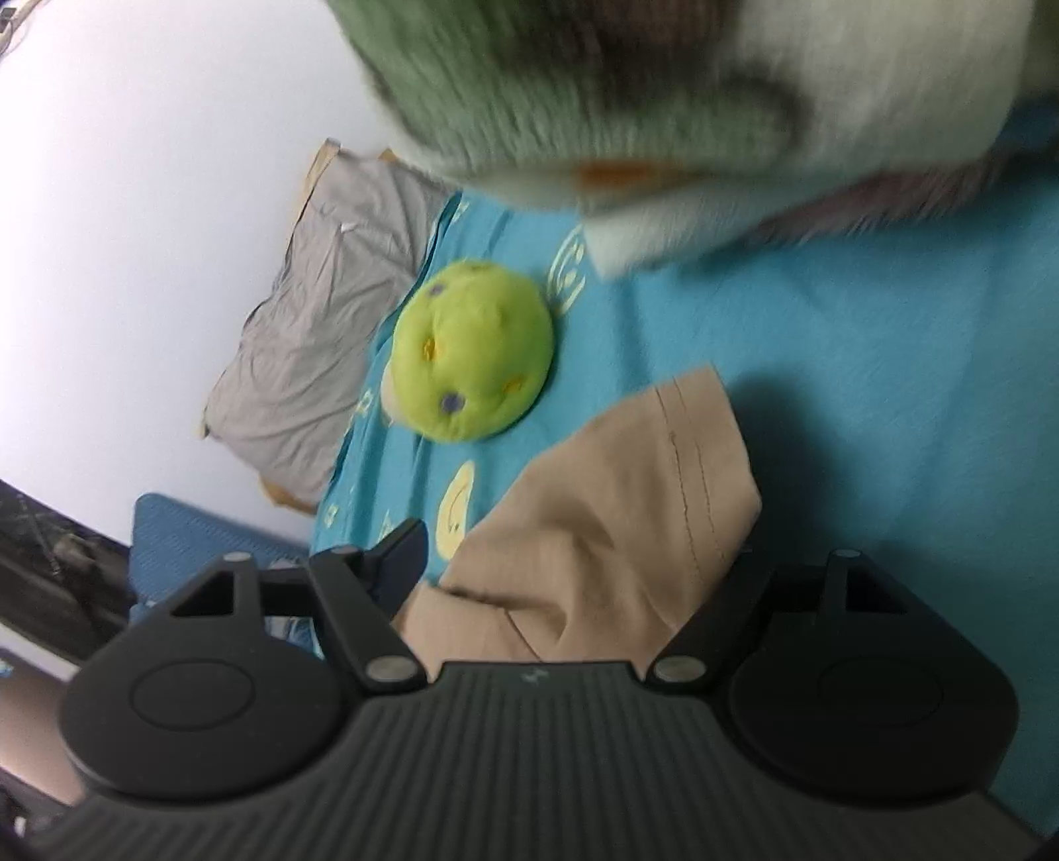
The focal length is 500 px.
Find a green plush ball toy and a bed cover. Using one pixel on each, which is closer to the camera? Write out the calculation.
Green plush ball toy: pixel (472, 354), depth ~ 26.0 cm
Bed cover: pixel (887, 369), depth ~ 10.5 cm
Depths: 10.5 < 26.0
Closer: bed cover
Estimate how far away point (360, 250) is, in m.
0.76
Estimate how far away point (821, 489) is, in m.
0.11
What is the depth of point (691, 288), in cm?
18.7
